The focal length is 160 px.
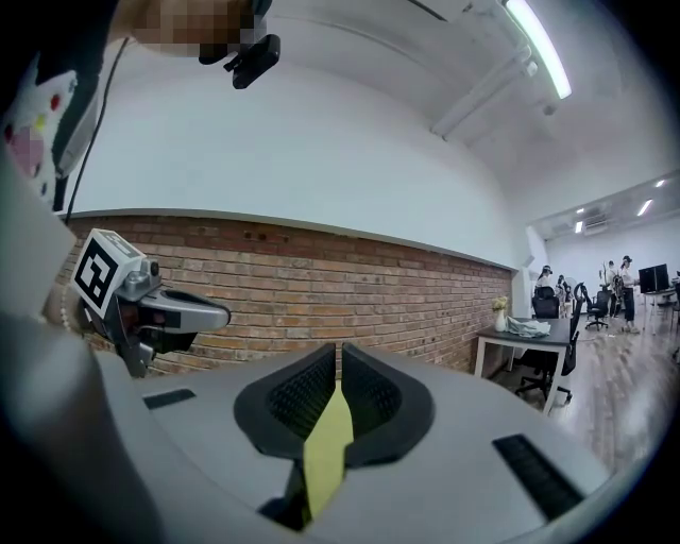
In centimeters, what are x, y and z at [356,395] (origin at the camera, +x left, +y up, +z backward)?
(-0.9, -8.1, -8.4)

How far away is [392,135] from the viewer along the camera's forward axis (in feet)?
3.370

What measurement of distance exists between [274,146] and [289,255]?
1.939ft

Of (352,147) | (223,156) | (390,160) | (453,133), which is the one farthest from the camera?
(453,133)

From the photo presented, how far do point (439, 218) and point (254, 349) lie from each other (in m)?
1.397

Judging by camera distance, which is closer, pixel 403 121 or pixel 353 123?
pixel 353 123

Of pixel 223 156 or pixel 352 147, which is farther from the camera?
pixel 352 147

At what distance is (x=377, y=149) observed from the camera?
0.934 meters

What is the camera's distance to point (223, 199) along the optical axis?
0.578m

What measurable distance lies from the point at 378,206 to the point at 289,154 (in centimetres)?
55.4

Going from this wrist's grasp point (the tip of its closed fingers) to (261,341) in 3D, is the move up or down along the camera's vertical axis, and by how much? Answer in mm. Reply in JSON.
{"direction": "down", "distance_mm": 304}

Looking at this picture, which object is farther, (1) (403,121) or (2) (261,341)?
(1) (403,121)

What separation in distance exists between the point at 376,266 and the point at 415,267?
327 millimetres

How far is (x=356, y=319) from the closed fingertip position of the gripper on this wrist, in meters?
0.793

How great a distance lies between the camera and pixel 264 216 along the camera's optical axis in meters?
0.638

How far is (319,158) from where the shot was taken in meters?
0.766

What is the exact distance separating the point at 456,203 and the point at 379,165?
0.803 meters

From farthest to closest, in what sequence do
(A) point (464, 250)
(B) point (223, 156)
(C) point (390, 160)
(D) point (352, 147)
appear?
(A) point (464, 250), (C) point (390, 160), (D) point (352, 147), (B) point (223, 156)

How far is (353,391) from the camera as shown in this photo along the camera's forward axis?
89 millimetres

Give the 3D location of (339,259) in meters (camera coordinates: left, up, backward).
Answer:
(0.018, 0.038, -0.875)

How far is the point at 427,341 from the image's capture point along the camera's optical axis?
1.018 m

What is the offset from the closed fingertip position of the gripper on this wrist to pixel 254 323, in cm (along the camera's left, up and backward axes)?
(40.9, -21.5, -57.1)

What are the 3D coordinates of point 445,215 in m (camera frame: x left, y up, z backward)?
(-0.788, 0.395, -1.077)

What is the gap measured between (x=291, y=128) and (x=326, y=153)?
0.272m

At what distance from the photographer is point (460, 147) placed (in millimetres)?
1527

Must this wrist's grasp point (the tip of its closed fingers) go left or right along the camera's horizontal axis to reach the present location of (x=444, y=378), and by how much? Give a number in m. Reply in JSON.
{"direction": "right", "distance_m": 0.053}

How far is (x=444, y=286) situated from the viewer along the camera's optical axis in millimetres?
1153
